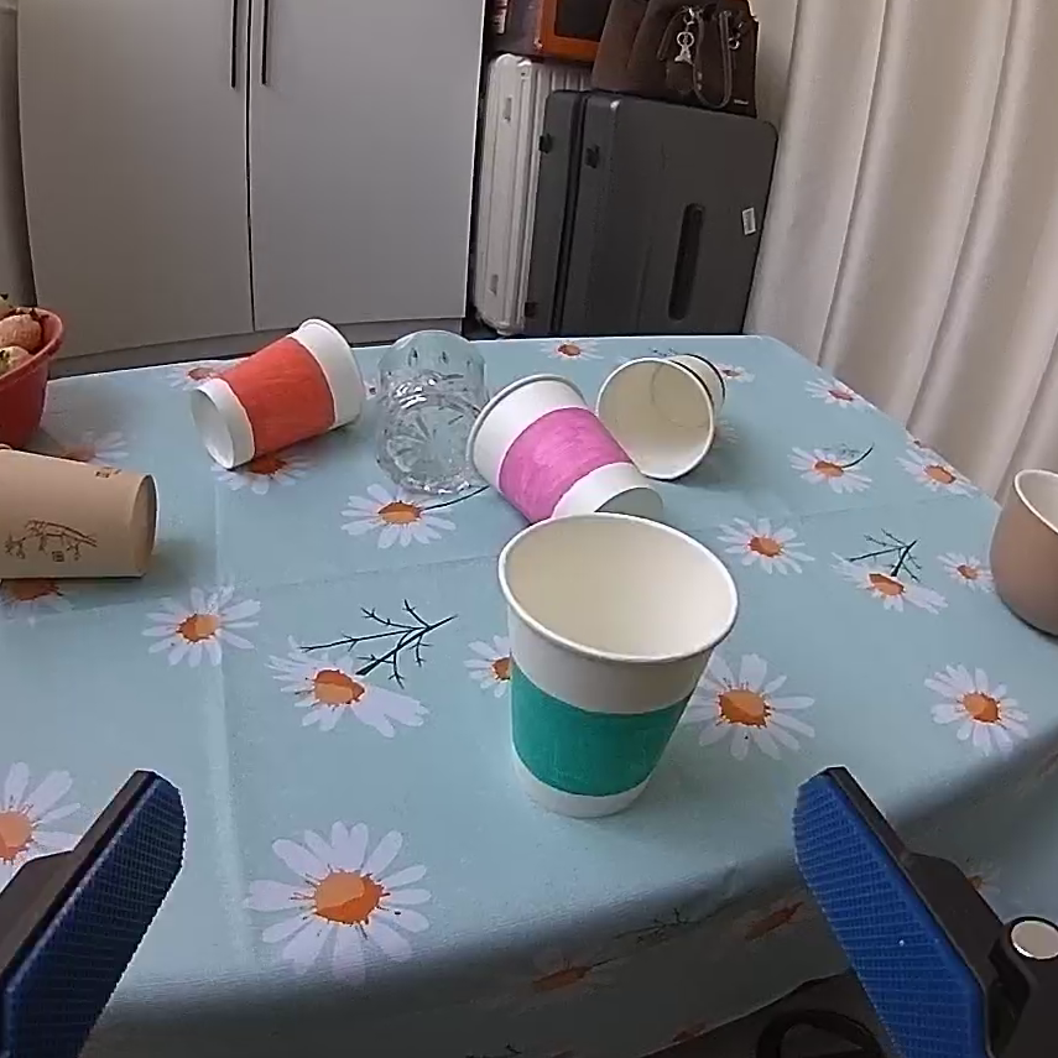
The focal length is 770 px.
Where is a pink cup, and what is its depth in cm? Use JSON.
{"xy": [541, 446], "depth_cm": 38.1}
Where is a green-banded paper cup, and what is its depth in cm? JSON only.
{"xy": [624, 606], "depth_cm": 27.0}
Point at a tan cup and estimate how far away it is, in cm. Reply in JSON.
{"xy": [40, 517], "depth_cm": 31.6}
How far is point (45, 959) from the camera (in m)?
0.065
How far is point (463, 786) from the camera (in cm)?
27.9
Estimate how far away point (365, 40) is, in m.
1.318
